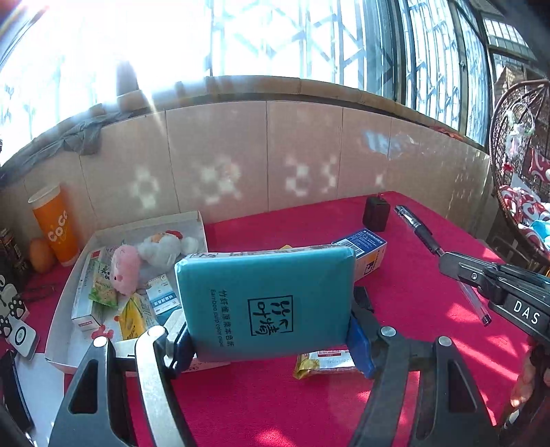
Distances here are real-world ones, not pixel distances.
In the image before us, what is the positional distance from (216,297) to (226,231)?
358 mm

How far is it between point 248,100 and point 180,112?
149mm

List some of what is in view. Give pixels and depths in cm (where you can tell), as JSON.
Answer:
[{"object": "orange cup", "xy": [55, 224]}, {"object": "white tray", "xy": [199, 220], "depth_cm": 40.0}, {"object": "yellow snack packet", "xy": [323, 359], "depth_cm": 18.0}, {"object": "pen", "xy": [418, 232], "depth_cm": 16.1}, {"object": "teal tissue pack", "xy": [266, 303], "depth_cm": 7.9}]

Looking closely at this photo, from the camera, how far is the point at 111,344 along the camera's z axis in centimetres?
6.0

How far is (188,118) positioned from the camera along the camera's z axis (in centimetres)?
33.1

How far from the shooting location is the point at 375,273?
0.311 m

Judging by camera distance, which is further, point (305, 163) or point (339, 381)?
point (305, 163)

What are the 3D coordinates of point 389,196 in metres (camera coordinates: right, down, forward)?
(0.362, -0.114, 0.574)

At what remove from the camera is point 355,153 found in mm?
506

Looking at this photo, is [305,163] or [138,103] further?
[305,163]

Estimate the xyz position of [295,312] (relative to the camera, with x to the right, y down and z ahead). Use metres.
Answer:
(0.009, 0.032, 0.081)

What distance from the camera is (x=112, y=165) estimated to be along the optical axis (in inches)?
12.17

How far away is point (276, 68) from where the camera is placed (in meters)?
0.518

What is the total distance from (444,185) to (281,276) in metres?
1.162

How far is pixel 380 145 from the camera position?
0.526m

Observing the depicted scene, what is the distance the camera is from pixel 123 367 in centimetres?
5.8

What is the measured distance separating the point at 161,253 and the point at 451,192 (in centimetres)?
133.6

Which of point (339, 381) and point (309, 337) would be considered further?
point (339, 381)
